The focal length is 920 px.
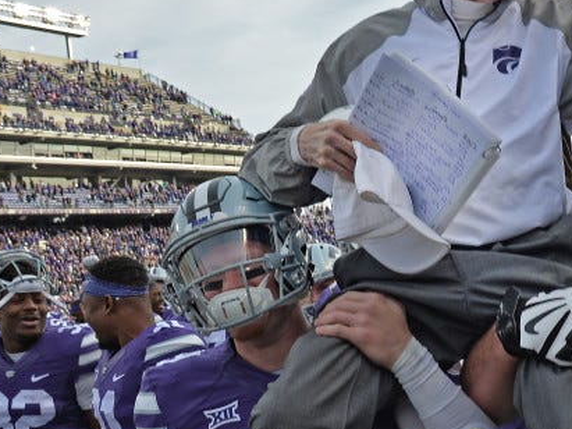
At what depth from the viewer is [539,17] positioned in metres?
2.13

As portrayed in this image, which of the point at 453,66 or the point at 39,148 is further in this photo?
the point at 39,148

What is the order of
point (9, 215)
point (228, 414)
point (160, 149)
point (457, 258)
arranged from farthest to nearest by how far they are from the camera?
1. point (160, 149)
2. point (9, 215)
3. point (228, 414)
4. point (457, 258)

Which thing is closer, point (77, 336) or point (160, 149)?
point (77, 336)

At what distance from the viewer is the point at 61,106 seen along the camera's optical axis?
46406 mm

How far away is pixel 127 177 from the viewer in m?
47.9

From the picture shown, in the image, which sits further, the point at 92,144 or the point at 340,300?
the point at 92,144

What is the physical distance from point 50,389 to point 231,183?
3196 millimetres

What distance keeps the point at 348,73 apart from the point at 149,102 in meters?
51.0

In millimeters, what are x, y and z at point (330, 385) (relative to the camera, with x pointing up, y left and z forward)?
(-345, -91, 1882)

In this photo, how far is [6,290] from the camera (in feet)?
19.4

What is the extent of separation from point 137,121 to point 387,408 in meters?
47.4

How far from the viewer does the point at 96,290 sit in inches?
192

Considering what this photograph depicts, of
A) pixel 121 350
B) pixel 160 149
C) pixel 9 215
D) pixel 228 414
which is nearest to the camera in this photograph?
pixel 228 414

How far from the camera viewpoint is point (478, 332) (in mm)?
1996

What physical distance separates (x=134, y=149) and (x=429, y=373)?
154 ft

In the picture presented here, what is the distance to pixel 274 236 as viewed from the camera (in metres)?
2.46

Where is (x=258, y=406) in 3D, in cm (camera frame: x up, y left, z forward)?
(-39, 6, 193)

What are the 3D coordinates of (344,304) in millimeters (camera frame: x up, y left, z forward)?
(-193, -126, 1988)

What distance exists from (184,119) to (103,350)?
157 ft

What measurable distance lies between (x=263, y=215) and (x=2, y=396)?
11.0ft

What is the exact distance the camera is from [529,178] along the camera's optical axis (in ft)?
6.63

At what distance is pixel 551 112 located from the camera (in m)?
2.05
